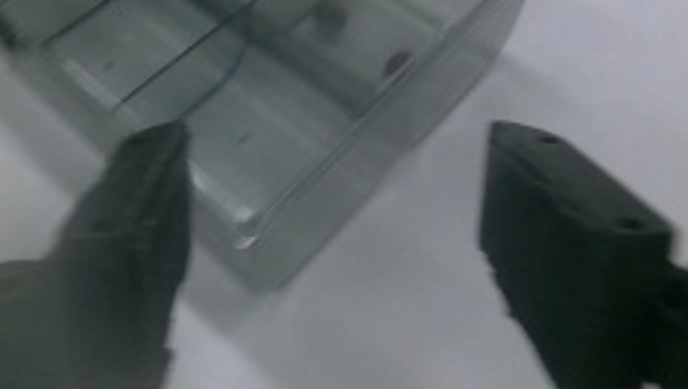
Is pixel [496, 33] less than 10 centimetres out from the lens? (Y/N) N.
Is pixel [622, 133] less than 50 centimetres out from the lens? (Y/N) Y.
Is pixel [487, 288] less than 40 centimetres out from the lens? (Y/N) Y.
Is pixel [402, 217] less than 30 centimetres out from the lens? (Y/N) Y.
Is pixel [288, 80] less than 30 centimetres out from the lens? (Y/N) Y.
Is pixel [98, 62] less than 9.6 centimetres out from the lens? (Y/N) N.
